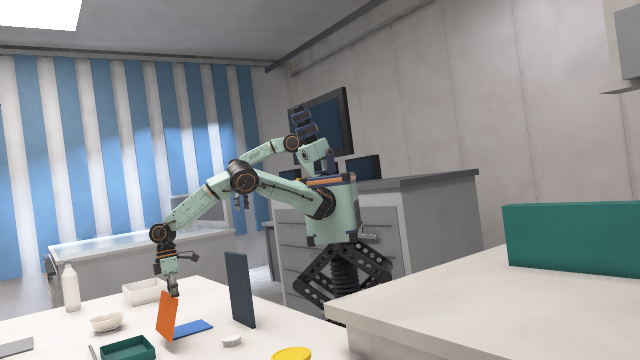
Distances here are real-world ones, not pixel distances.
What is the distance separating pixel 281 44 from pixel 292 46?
219mm

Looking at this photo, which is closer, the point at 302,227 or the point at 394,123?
the point at 302,227

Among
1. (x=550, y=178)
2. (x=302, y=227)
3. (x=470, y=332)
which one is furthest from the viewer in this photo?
(x=550, y=178)

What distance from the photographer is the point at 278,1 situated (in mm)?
4804

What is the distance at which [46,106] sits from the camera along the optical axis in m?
5.214

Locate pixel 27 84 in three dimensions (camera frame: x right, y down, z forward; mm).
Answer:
(-3446, -1125, 5063)

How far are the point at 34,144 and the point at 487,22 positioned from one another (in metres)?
5.165

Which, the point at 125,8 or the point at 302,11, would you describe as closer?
the point at 125,8

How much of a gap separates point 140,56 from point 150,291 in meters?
4.671

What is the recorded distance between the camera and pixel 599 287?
0.985 meters

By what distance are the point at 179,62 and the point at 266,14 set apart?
1.700m

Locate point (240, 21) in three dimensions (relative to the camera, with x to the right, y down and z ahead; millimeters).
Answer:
(-968, -1931, 5236)

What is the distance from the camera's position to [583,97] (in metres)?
3.473

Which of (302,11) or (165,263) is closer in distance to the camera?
(165,263)

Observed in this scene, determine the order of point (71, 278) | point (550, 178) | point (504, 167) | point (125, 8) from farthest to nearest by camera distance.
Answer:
point (125, 8) → point (504, 167) → point (550, 178) → point (71, 278)

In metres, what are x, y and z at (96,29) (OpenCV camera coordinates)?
(-2.561, -1.725, 4.926)

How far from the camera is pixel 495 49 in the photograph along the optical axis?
4059mm

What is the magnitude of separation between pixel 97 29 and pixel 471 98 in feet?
13.845

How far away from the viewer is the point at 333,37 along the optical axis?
6.070 meters

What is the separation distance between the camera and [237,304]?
152.0 cm

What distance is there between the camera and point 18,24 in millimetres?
4476

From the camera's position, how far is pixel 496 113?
412.1 centimetres

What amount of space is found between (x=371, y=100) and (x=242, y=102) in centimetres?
212.0
